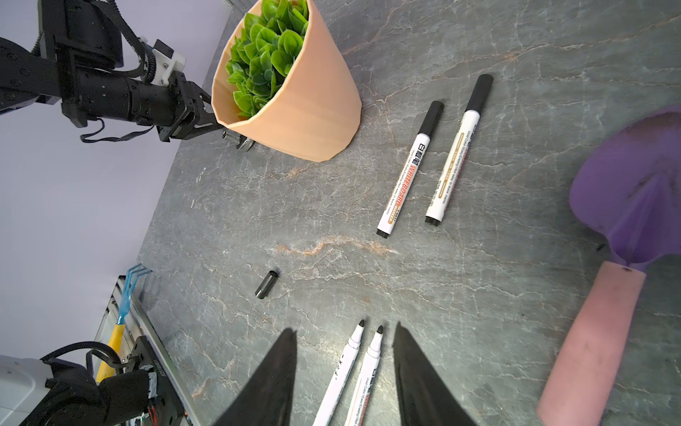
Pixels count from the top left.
Seen from the camera, does reaching the black pen cap at (433, 113) from its left put the hand between the pink handle and the black pen cap at (433, 113)?
Answer: no
Looking through the wrist camera, on which side of the gripper would you find the pink handle: left or right?
Answer: right
A robot must accept the correct claim about distance to the camera. Which does it accept: the black pen cap at (433, 113) is nearer or the pink handle is nearer?
Answer: the pink handle is nearer
